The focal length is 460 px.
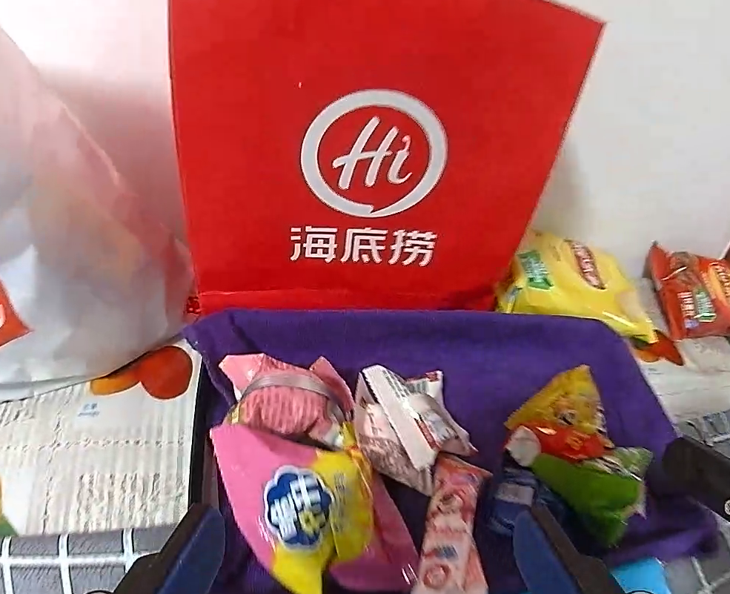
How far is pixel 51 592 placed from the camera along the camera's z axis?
17.2cm

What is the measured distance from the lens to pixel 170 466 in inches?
10.14

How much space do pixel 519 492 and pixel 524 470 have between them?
1.6 centimetres

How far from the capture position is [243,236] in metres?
0.285

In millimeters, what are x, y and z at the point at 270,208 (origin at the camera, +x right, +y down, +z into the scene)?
(-57, -55, 274)

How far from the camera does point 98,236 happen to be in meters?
0.246

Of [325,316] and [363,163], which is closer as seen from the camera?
[363,163]

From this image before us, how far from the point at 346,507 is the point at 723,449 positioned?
37.2cm

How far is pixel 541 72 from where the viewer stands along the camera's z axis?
0.737ft

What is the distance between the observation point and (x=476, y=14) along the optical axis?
202 millimetres

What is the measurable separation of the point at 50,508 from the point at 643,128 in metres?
0.610

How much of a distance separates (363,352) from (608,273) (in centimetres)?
27.1

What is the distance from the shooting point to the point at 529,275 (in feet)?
1.241

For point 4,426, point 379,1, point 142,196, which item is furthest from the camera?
point 142,196

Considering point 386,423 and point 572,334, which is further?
point 572,334

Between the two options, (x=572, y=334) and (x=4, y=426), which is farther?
(x=572, y=334)

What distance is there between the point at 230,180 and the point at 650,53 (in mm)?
403

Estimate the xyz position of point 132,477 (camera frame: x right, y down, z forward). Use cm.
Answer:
(-15.0, 10.8, 24.7)

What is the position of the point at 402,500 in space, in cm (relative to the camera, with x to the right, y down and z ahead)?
(2.3, 12.3, 25.7)

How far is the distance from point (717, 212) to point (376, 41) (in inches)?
21.13

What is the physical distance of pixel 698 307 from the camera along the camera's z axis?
430 millimetres

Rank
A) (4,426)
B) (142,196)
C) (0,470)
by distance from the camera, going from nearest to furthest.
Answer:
(0,470), (4,426), (142,196)

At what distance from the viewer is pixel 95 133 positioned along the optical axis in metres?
0.309
